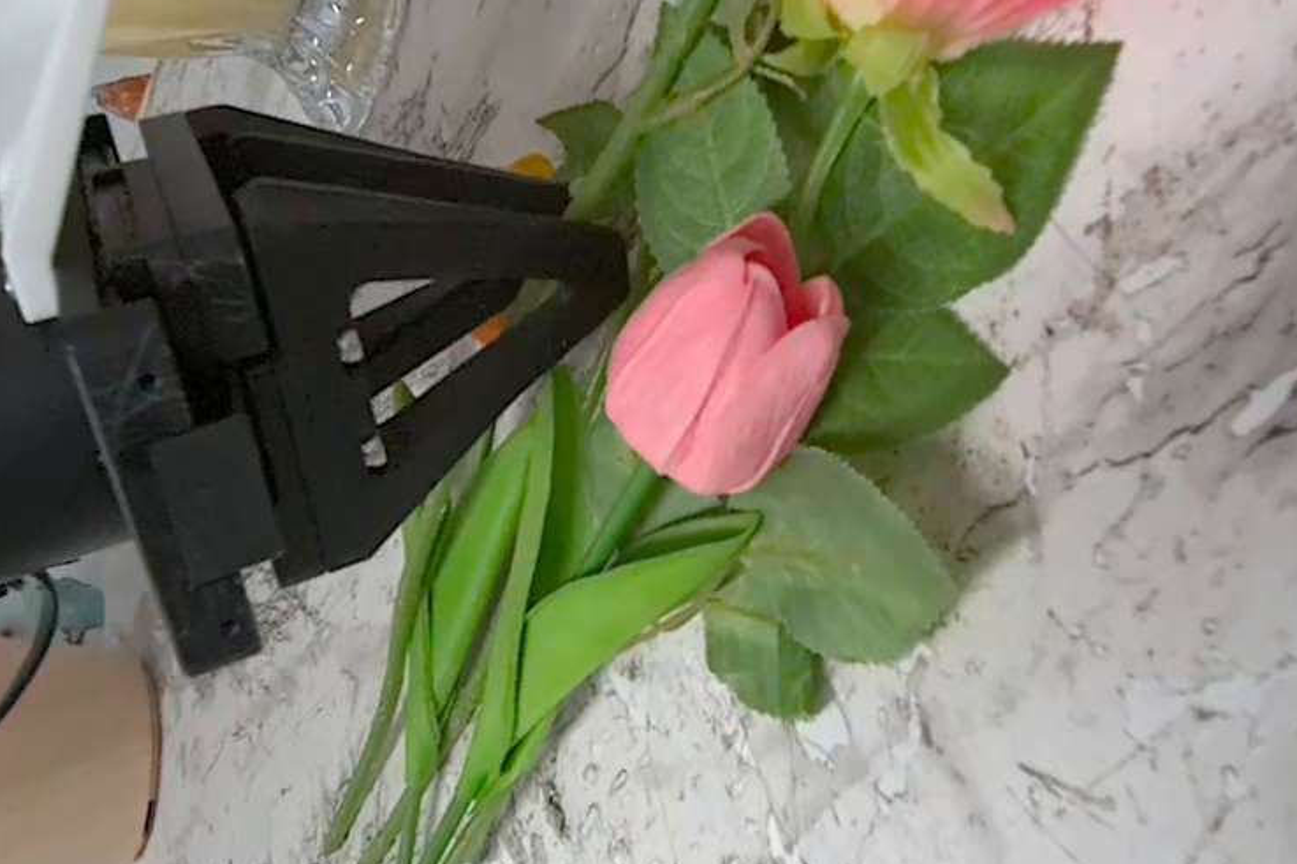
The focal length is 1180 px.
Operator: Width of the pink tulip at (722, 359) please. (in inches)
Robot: The true width of the pink tulip at (722, 359) is 1.6 inches.
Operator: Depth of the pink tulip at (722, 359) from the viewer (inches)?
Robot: The pink tulip at (722, 359) is at a depth of 7.7 inches.
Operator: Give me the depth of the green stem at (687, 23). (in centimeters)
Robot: Relative to the camera, the green stem at (687, 23) sits at a depth of 21.3 centimeters.
